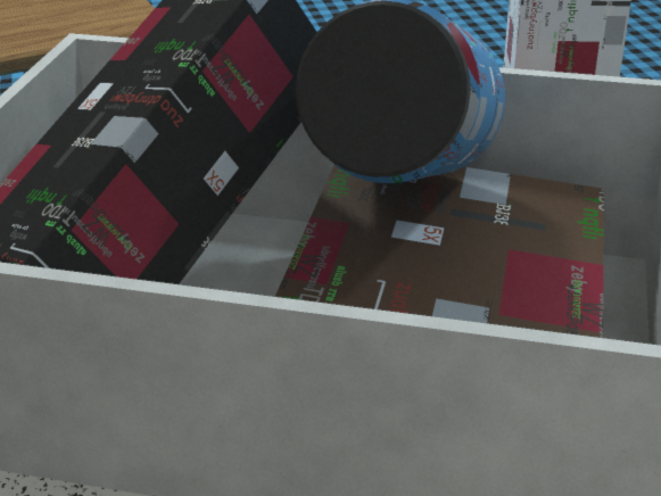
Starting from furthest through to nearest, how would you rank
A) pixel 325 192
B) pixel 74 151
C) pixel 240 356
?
1. pixel 325 192
2. pixel 74 151
3. pixel 240 356

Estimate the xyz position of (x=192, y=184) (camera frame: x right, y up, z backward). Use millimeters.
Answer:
(-67, 31, -524)

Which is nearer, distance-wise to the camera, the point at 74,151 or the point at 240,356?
the point at 240,356

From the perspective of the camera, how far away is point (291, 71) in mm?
559

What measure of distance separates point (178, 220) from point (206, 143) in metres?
0.040

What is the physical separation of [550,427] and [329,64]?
7.43 inches

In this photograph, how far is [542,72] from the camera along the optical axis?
24.77 inches

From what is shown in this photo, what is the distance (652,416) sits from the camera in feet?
1.388

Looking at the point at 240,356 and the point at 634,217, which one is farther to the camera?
the point at 634,217

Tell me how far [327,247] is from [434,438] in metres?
0.136

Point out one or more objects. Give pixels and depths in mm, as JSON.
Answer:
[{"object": "jar", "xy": [398, 92], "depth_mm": 486}, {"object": "box", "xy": [157, 138], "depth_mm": 506}]

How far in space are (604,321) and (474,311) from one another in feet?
0.453

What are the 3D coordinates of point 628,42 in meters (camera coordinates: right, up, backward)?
(0.784, 0.540, -2.840)

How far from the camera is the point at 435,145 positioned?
0.484 meters

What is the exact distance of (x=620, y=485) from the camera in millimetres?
445

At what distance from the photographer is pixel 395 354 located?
1.424 ft

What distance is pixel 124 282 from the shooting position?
1.477ft

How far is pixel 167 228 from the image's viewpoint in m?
0.517
